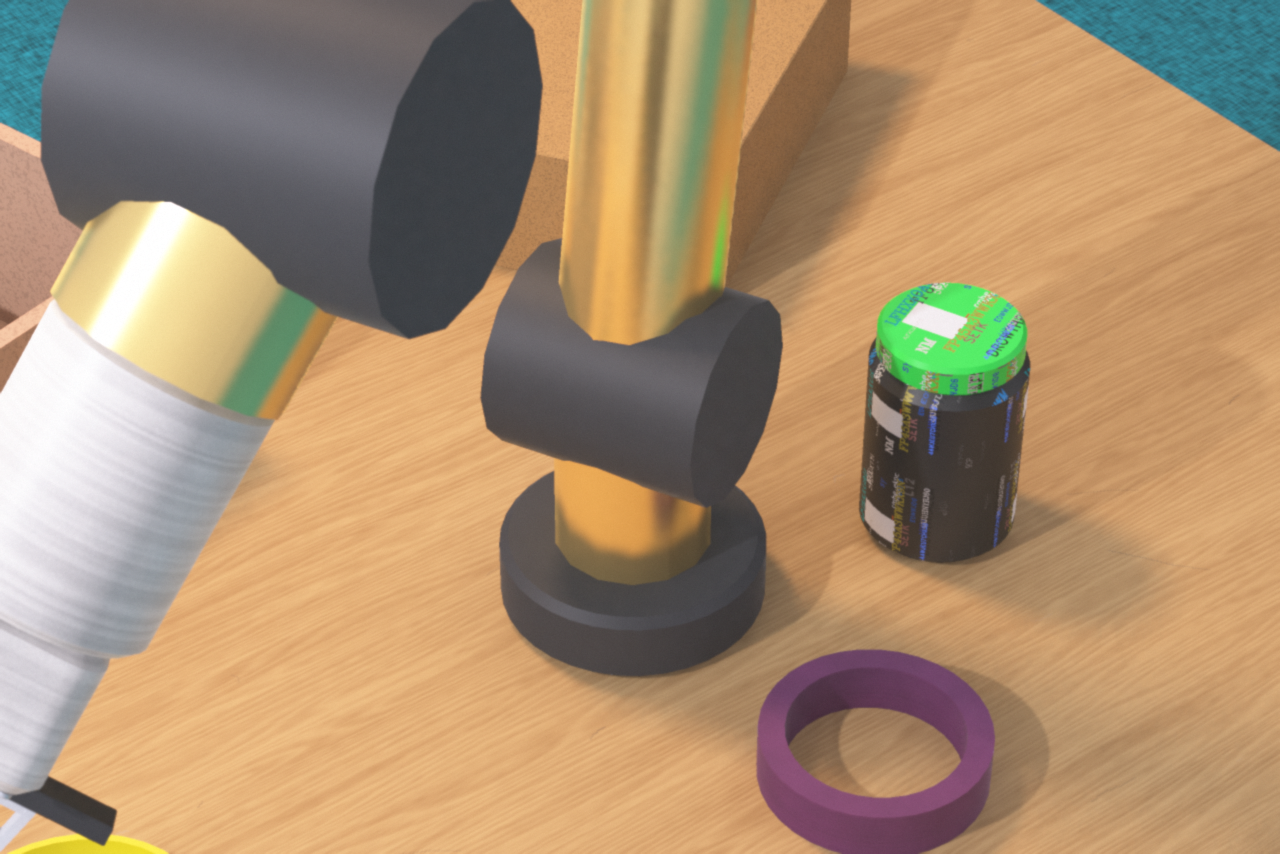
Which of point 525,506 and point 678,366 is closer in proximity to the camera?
point 678,366

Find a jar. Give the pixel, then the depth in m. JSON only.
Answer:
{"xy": [944, 422], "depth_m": 1.305}

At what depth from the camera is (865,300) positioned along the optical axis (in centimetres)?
151.7

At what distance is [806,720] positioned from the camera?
4.202ft

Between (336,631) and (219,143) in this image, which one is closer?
(219,143)

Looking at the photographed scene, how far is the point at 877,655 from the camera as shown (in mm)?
1282

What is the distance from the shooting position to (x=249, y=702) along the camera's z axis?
1293 millimetres

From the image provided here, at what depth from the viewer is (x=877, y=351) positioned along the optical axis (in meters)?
1.32

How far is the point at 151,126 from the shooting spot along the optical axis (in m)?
0.75

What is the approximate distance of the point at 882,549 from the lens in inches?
53.98

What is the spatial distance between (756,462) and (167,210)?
2.254ft

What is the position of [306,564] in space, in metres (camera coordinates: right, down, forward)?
(-0.151, 0.062, 1.362)

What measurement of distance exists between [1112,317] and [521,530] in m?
0.35

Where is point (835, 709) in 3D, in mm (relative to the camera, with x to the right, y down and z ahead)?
(84, 121, 1288)

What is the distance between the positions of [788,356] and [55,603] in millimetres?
746

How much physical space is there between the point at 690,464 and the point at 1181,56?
187.2 cm

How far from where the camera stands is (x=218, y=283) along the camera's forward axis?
0.76m

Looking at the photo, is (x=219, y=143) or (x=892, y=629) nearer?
(x=219, y=143)
